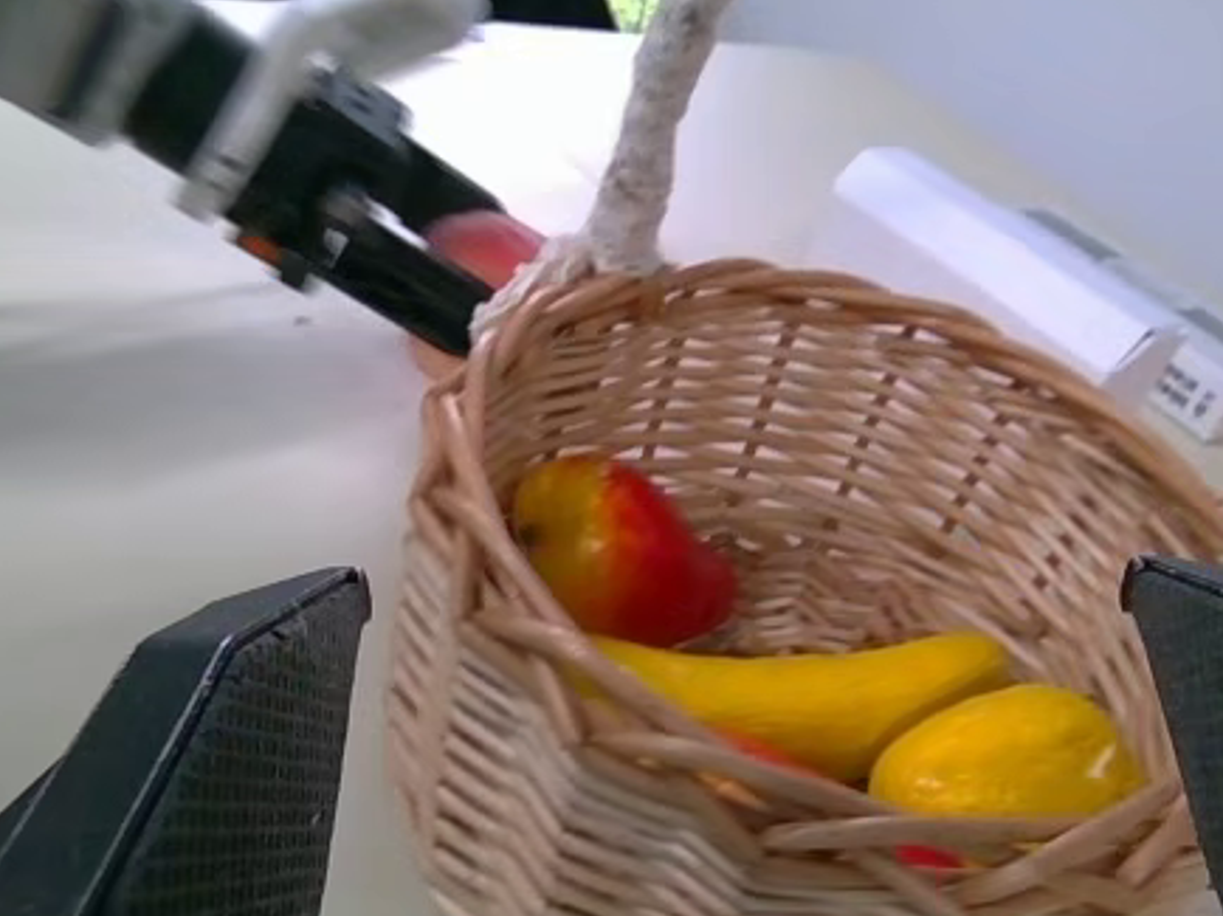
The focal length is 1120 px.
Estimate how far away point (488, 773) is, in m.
0.20
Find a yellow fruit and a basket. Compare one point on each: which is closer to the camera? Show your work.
Yellow fruit: pixel (1032, 748), depth ≈ 25.0 cm
Basket: pixel (905, 474), depth ≈ 32.6 cm
Depths: 25.0 < 32.6
Answer: yellow fruit
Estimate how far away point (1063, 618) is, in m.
0.30
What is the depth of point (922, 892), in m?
0.17
